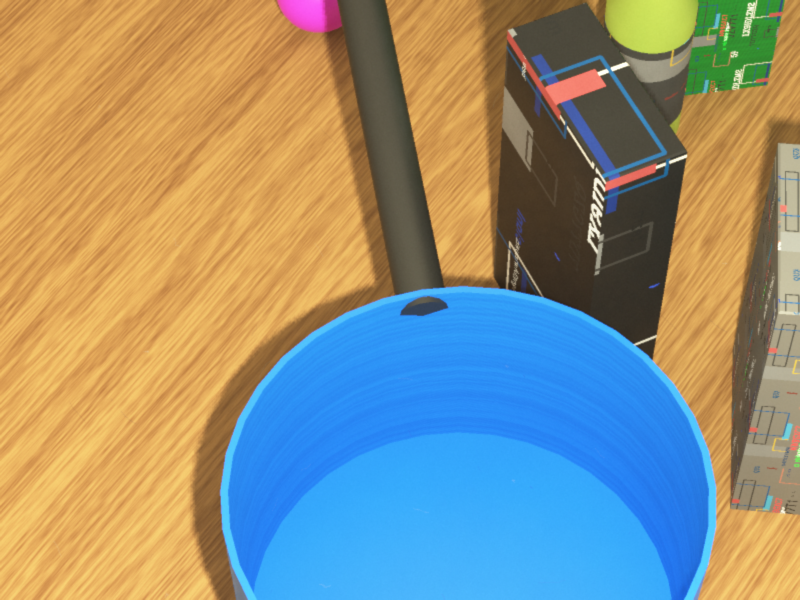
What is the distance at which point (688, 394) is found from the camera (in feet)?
3.497

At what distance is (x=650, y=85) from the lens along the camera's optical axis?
1.106 meters

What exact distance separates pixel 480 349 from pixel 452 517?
84 mm

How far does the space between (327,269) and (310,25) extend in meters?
0.144

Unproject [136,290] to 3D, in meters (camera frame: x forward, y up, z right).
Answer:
(1.100, 0.005, -0.129)

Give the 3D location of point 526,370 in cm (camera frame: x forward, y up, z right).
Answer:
(99.9, -3.1, 5.6)

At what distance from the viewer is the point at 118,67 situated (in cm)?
118.1

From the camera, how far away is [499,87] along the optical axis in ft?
3.849

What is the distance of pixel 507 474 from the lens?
1036mm

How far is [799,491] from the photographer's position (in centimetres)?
101.1

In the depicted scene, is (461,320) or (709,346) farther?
(709,346)

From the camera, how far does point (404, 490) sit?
1.032 meters

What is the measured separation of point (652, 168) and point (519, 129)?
0.090 meters

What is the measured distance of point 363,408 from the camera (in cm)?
101.2

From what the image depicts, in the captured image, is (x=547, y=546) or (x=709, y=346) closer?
(x=547, y=546)

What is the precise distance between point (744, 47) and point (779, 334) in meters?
0.275

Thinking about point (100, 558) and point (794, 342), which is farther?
point (100, 558)

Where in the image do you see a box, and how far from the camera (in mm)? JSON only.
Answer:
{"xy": [585, 177], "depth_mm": 928}
